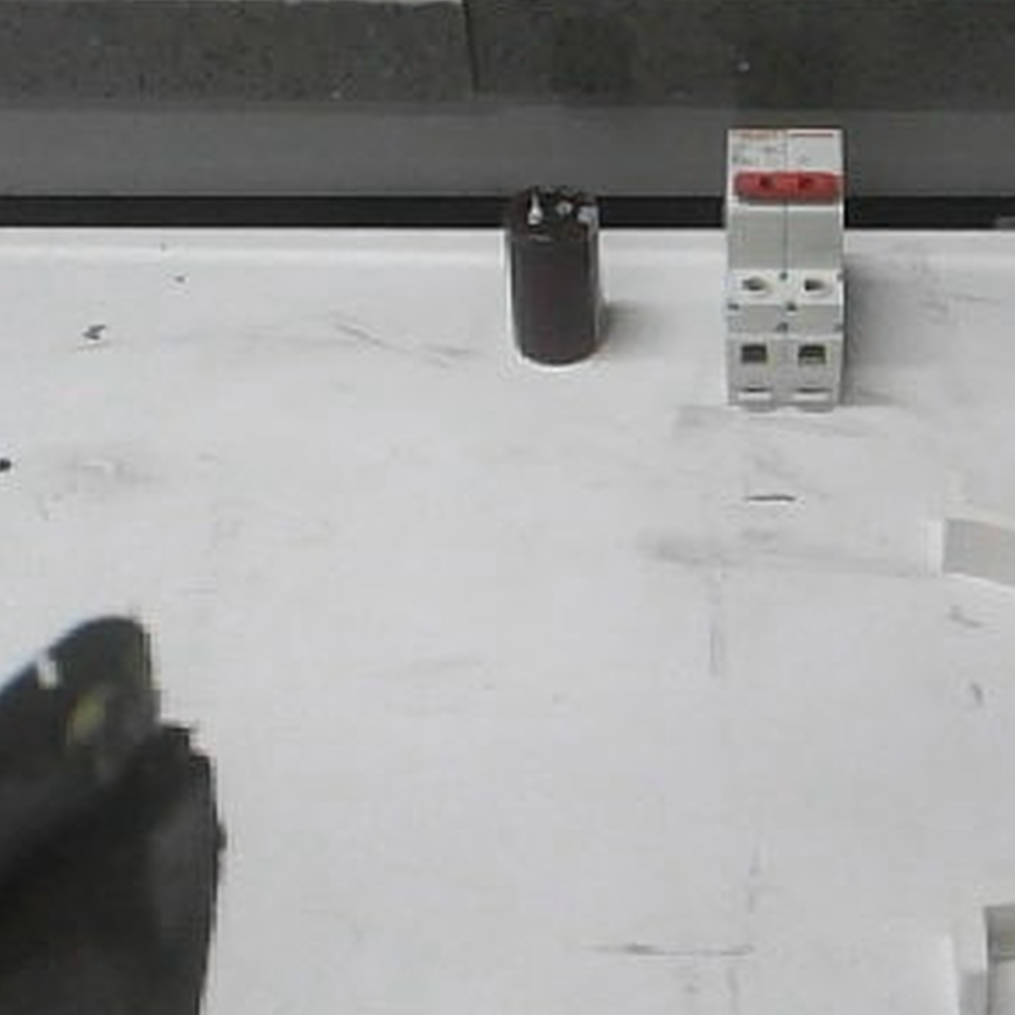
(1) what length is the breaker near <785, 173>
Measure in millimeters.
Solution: I make the breaker near <785, 173> about 84 millimeters.
